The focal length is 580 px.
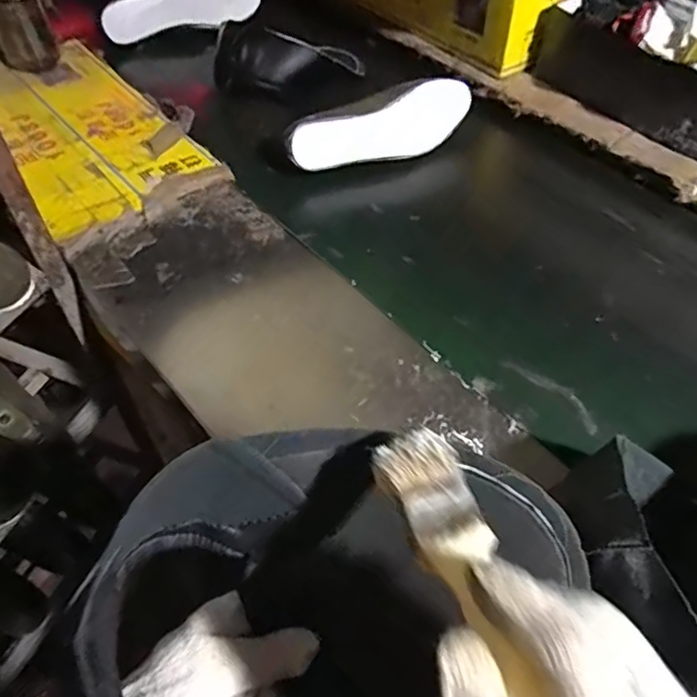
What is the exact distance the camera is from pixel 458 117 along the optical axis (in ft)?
2.737

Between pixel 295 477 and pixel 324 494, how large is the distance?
0.020 meters

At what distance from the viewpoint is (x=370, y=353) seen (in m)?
0.566

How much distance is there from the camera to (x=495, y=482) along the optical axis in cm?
32.0

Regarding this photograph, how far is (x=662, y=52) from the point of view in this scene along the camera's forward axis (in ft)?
2.442

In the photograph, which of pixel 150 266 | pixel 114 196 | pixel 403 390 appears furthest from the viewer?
pixel 114 196

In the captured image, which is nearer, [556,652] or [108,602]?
[556,652]

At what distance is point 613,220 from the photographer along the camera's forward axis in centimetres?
73.3

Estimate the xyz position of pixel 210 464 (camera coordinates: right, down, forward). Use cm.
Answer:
(-7.3, 6.2, 30.5)

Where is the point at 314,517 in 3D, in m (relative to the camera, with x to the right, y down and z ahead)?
(-0.019, 0.097, 0.326)

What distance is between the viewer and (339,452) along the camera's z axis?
0.325 meters

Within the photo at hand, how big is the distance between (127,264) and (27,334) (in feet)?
1.204

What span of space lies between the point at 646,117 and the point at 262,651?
0.825 meters

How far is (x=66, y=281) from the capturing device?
2.064 feet

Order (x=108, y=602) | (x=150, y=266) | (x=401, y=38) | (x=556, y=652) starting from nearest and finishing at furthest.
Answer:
(x=556, y=652) → (x=108, y=602) → (x=150, y=266) → (x=401, y=38)

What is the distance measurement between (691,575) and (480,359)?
11.12 inches

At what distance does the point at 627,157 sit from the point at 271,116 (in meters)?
0.529

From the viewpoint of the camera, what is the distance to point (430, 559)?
24.0 centimetres

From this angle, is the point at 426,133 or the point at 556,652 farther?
the point at 426,133

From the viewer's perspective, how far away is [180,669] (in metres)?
0.312

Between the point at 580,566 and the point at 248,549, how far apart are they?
0.611 ft

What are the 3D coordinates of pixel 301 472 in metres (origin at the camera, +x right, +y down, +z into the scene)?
(-0.026, 0.070, 0.321)
